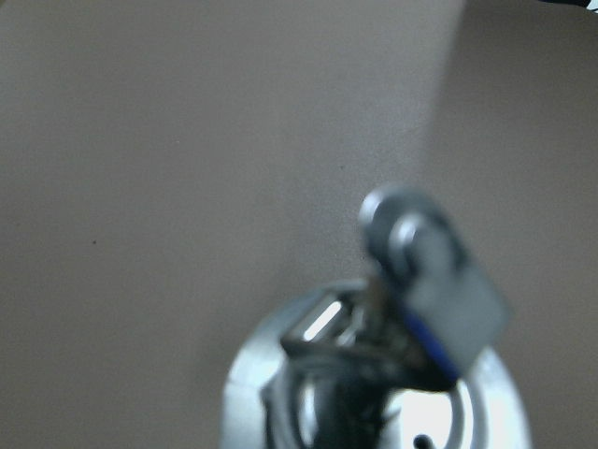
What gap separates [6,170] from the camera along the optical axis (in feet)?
0.977

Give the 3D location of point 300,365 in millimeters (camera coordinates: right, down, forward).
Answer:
(0, 70, 213)

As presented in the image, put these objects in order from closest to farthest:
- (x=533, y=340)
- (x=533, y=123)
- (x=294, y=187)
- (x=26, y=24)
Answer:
1. (x=533, y=340)
2. (x=294, y=187)
3. (x=533, y=123)
4. (x=26, y=24)

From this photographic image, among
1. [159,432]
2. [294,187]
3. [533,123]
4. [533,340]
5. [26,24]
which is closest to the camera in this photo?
[159,432]

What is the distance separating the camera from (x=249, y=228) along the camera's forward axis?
28.4 cm

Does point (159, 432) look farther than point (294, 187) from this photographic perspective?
No

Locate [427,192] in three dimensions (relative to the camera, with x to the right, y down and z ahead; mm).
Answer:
(88, -21, 300)

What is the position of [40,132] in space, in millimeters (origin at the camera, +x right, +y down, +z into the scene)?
(-189, -66, 313)

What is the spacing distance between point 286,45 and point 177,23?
0.313 ft

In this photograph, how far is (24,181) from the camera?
0.967 ft

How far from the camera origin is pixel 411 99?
0.337 metres

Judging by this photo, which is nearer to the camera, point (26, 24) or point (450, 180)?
point (450, 180)

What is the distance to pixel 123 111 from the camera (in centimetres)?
32.4

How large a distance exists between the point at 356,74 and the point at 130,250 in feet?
0.715

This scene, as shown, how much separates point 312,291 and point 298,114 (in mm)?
142

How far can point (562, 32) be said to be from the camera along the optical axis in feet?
1.234

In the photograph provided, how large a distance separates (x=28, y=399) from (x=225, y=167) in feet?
0.590

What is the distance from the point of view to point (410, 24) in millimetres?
375

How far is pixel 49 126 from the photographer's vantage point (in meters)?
0.316

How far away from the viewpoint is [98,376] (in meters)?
0.240

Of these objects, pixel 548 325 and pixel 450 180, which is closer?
pixel 548 325

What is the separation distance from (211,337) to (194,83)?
198mm

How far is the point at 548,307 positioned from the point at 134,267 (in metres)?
0.257
